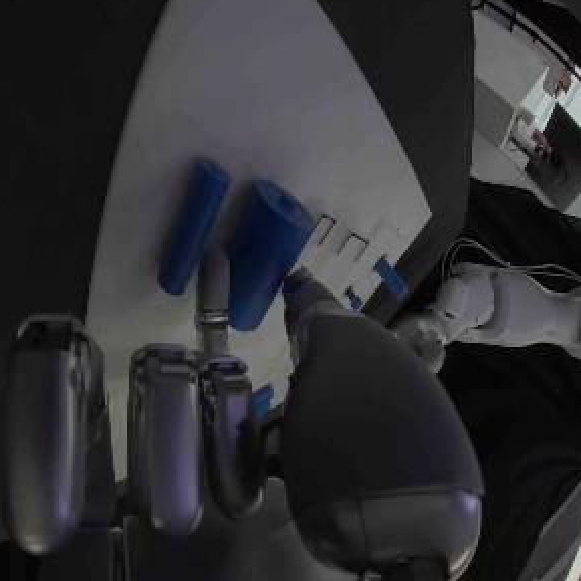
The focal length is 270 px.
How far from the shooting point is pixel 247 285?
13.1 centimetres

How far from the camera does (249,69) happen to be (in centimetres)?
9.0

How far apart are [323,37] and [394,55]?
0.197 ft

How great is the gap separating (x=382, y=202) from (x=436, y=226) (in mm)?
269

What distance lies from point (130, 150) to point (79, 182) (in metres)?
0.020

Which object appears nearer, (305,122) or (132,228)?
(132,228)

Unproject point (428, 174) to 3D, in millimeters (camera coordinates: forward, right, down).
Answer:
(268, 150, -102)

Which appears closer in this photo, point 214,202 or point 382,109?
point 214,202

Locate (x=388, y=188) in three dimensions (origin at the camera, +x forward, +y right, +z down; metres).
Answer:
(0.224, 0.085, -0.071)

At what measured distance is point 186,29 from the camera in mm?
68

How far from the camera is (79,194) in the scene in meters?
0.077

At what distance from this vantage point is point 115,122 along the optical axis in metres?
0.073

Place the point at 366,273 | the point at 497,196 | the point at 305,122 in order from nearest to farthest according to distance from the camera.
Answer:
the point at 305,122 < the point at 366,273 < the point at 497,196

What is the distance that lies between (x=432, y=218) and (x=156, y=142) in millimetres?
400

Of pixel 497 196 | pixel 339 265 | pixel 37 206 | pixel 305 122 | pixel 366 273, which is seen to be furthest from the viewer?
pixel 497 196

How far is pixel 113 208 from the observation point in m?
0.087

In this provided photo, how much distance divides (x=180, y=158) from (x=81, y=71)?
0.146 ft

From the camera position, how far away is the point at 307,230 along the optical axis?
0.124 meters

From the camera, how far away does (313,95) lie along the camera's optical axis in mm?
117

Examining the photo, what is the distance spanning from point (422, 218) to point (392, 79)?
23.5 cm

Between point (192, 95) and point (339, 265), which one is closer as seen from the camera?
point (192, 95)

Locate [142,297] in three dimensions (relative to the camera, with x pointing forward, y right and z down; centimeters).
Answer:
(12.1, -7.3, 0.2)

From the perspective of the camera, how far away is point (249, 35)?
0.268ft
